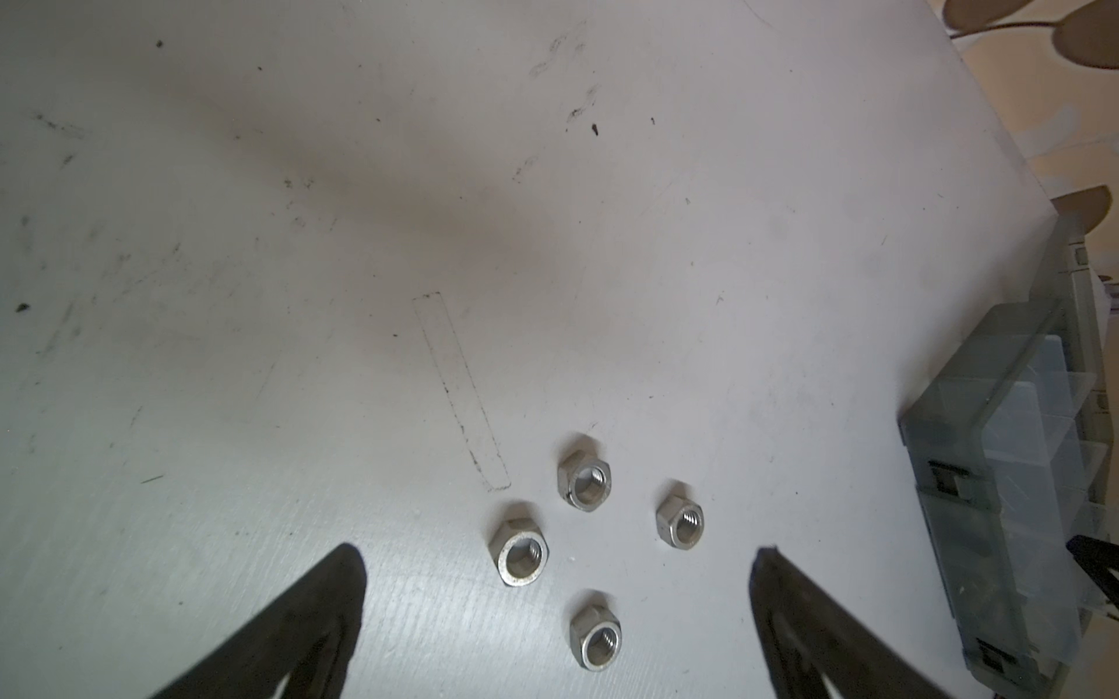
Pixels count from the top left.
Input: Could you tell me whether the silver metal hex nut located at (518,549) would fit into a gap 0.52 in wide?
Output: no
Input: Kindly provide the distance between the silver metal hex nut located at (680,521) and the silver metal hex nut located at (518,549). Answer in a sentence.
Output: They're about 4.0 in apart.
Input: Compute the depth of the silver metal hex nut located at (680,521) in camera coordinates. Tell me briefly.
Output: 8.9 in or so.
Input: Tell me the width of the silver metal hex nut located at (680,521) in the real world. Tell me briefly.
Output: 1.2 in or so.
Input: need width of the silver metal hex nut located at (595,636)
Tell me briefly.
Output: Best guess: 1.0 in.
